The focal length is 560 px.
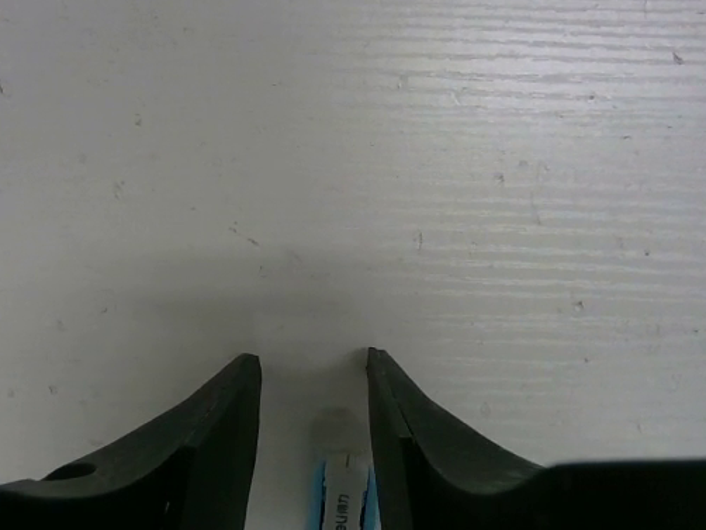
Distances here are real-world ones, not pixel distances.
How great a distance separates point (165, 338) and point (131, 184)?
0.042 meters

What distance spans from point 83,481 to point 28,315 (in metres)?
0.107

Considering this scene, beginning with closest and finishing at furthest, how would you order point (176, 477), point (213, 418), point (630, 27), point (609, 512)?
1. point (609, 512)
2. point (176, 477)
3. point (213, 418)
4. point (630, 27)

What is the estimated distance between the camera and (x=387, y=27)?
139mm

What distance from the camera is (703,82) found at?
137 mm

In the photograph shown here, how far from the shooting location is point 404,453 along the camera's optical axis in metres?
0.080

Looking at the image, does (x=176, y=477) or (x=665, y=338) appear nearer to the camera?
(x=176, y=477)

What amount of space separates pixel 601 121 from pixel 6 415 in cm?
18.2

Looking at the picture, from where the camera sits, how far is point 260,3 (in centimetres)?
14.0

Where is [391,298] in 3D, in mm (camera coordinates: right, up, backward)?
(10, -9, -147)

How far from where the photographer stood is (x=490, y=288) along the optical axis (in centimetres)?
14.6

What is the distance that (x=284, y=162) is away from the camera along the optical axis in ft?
0.473

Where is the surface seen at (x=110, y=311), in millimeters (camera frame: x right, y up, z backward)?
(-67, -13, -152)

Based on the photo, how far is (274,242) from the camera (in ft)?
0.482

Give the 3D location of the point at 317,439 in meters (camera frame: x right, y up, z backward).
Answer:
(-0.010, -0.049, -0.153)

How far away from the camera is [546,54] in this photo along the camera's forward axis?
138 millimetres

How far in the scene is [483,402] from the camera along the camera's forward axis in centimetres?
15.0

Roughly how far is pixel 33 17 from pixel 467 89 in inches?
4.45

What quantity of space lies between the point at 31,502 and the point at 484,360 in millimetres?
123

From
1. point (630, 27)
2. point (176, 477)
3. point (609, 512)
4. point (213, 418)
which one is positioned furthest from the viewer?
point (630, 27)

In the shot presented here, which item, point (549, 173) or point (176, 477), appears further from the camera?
point (549, 173)

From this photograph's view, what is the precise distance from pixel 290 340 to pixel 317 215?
3.5 centimetres

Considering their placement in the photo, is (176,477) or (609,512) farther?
(176,477)
